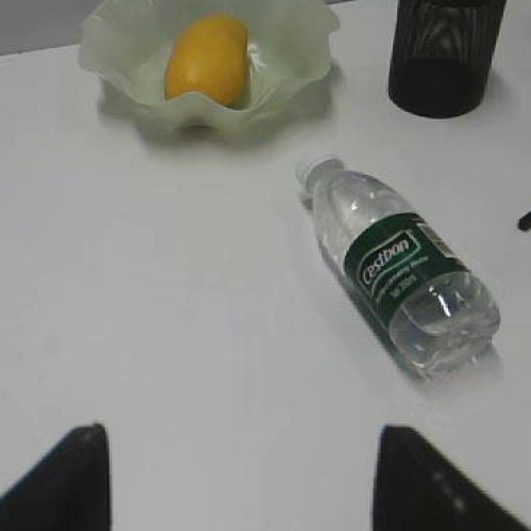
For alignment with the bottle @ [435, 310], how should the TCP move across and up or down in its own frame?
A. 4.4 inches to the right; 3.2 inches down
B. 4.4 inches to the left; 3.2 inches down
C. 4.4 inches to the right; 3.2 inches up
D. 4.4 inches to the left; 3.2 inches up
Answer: A.
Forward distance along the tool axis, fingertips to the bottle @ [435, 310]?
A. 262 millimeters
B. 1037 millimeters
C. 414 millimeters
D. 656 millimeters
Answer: A.
